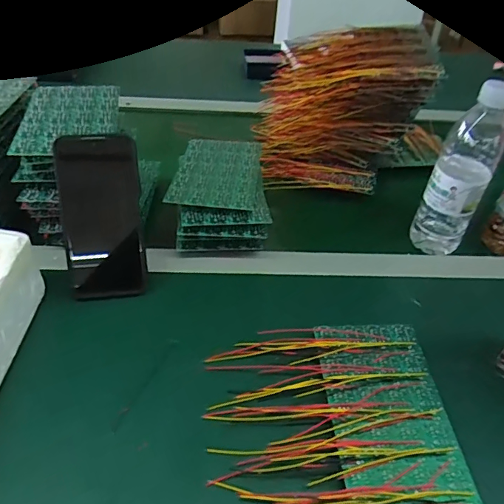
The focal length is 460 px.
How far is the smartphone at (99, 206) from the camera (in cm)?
47.6
